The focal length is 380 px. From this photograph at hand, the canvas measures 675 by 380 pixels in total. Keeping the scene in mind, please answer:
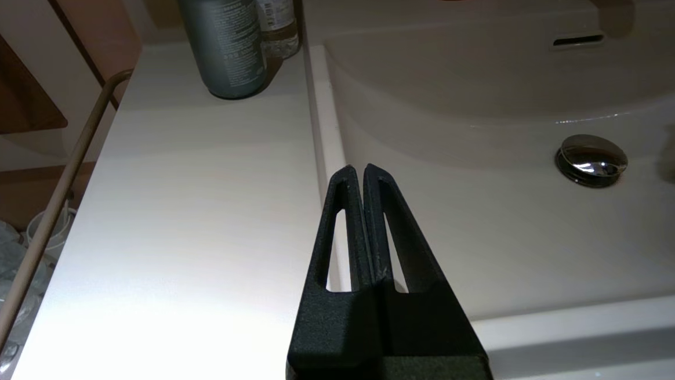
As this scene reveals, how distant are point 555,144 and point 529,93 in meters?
0.07

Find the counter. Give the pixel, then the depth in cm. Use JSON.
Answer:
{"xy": [187, 213], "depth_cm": 33.3}

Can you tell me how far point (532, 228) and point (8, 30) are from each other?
2.231 ft

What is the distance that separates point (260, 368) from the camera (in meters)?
0.25

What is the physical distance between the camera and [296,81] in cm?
45.8

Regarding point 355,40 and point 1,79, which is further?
point 1,79

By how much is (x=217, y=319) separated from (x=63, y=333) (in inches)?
4.47

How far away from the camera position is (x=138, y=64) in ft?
1.60

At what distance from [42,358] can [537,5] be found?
577 millimetres

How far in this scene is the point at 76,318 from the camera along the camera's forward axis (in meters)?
0.27

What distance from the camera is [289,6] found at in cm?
45.2

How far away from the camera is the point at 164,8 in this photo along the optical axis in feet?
1.60

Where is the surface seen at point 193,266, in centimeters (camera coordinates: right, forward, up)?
(-11.6, 29.9, -6.2)

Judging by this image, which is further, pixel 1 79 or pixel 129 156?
pixel 1 79

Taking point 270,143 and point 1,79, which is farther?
point 1,79

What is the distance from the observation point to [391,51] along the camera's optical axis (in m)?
0.43

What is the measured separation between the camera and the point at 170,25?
505 mm

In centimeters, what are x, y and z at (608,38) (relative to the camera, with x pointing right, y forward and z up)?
(31.5, 44.9, 17.7)
